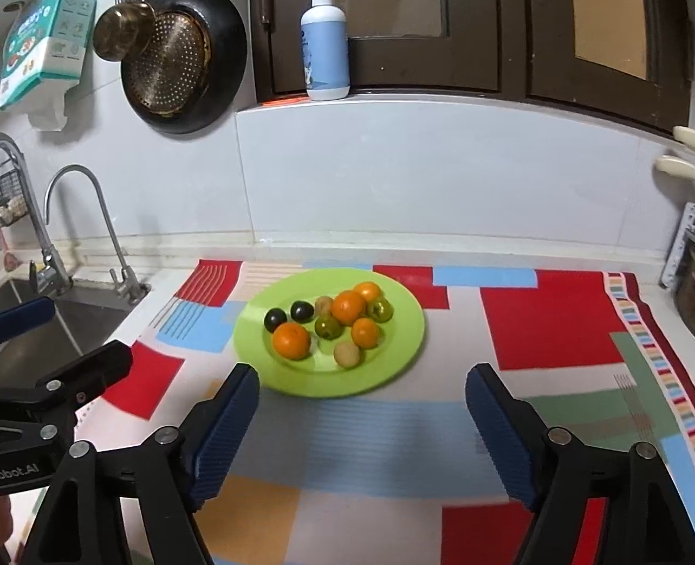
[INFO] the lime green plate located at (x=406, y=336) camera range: 353 mm
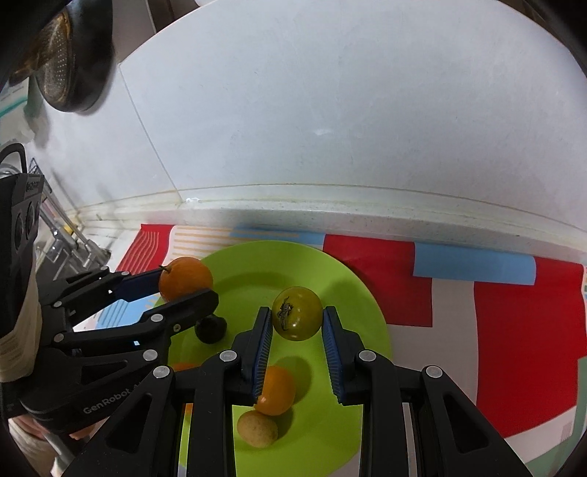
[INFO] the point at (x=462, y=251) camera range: 172 mm
